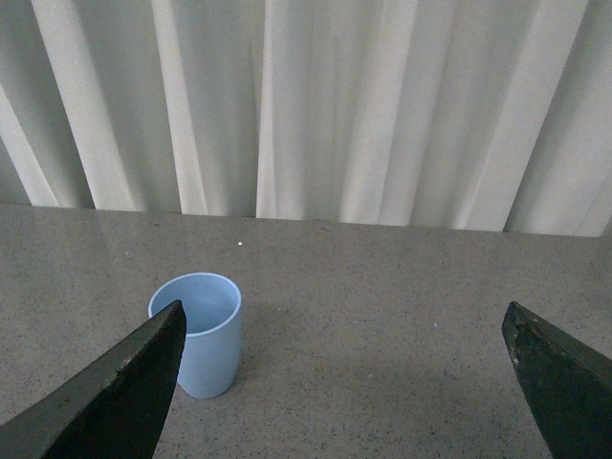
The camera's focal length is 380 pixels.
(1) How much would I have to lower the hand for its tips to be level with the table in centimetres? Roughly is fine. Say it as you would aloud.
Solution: Twenty-six centimetres.
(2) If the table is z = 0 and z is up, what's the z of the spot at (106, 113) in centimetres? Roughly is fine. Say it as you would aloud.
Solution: Eighteen centimetres.
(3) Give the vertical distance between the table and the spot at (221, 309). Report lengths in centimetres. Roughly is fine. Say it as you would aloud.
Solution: Six centimetres.
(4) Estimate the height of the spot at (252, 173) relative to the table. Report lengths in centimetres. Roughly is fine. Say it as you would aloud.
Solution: Eight centimetres.
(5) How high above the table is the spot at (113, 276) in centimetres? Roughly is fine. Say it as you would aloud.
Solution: Zero centimetres.
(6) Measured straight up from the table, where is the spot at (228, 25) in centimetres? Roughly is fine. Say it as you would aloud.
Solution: Thirty centimetres.
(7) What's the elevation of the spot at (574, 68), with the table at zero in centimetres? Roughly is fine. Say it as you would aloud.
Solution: Twenty-six centimetres.
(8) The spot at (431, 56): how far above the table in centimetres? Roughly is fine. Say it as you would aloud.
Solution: Twenty-seven centimetres.
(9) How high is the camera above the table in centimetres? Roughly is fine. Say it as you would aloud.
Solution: Thirty-three centimetres.
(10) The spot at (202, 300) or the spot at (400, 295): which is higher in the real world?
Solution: The spot at (202, 300).
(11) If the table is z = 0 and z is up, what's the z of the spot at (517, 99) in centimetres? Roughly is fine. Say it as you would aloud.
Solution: Twenty-two centimetres.
